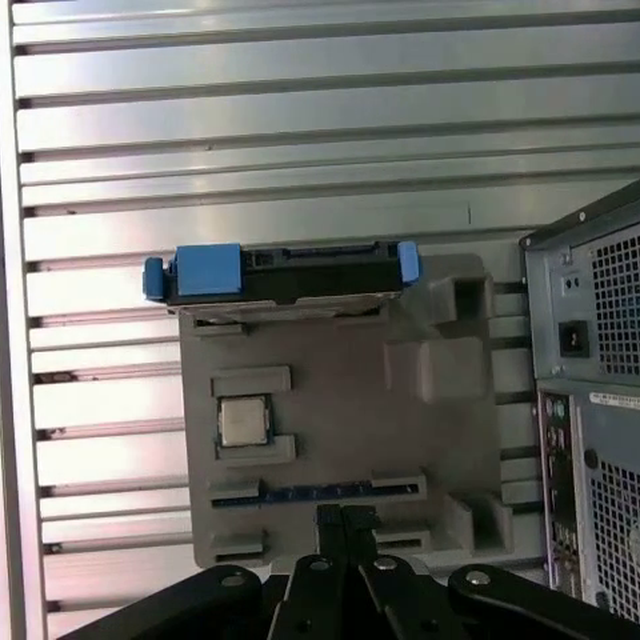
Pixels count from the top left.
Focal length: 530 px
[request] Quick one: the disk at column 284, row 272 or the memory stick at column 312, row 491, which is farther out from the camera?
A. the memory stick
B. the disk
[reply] A
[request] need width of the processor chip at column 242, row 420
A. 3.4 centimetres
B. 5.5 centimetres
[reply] A
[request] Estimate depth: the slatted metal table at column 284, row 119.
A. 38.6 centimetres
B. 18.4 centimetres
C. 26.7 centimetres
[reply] A
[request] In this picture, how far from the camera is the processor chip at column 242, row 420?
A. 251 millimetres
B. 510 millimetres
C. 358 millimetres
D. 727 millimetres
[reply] C
